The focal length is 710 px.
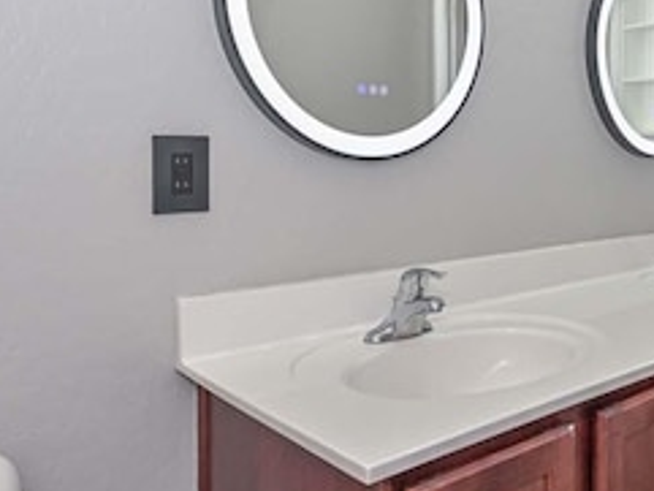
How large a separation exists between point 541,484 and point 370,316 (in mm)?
500

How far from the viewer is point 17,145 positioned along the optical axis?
1.09m

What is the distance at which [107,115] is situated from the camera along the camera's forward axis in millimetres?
1140

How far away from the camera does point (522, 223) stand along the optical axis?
1.56 meters

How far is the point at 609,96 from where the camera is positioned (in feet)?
5.37

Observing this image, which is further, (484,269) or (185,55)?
(484,269)

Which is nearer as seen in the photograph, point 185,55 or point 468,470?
point 468,470

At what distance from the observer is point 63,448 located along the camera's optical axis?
1175 millimetres

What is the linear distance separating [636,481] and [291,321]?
62 centimetres

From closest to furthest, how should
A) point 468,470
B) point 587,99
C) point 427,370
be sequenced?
point 468,470, point 427,370, point 587,99

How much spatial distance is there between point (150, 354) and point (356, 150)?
47 centimetres

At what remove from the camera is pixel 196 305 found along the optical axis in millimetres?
1225

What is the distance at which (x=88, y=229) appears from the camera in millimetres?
1146

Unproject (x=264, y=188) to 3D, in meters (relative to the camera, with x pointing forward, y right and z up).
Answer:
(1.26, -0.09, 0.10)

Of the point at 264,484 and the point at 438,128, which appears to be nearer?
the point at 264,484

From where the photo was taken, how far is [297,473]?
38.2 inches

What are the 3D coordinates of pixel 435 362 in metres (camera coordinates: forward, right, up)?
(1.29, 0.20, -0.20)

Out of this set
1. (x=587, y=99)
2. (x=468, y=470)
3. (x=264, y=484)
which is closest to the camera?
(x=468, y=470)

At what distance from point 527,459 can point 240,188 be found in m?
0.63

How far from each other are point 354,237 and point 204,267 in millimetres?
272

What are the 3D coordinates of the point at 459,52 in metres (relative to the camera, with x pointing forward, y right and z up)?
(1.40, 0.27, 0.40)

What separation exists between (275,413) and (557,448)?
37 centimetres

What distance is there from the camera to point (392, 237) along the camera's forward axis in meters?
1.39
